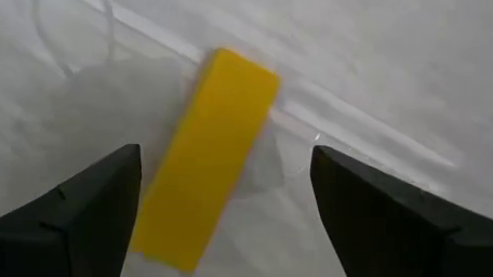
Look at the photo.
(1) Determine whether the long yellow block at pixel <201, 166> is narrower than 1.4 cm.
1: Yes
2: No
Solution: 2: No
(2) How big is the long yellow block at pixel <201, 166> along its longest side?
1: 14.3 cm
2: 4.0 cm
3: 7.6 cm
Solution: 3: 7.6 cm
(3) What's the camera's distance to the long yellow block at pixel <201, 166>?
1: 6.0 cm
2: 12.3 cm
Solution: 2: 12.3 cm
